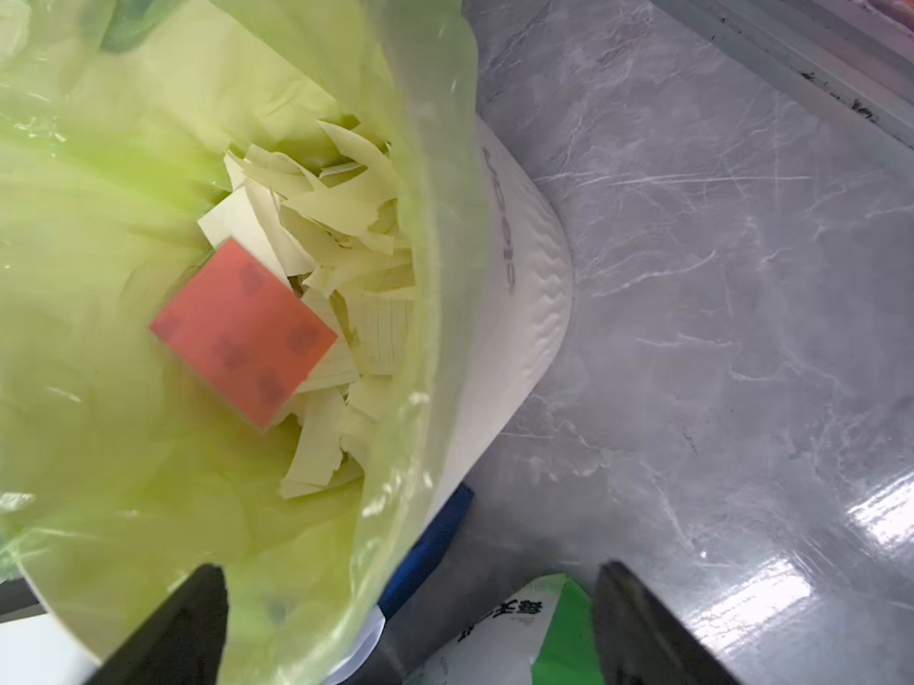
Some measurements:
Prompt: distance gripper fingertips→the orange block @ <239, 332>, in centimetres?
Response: approx. 23.5 centimetres

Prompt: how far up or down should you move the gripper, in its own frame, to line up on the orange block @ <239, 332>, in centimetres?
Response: down by 5.4 centimetres

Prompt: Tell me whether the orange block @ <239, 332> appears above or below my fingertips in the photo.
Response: above

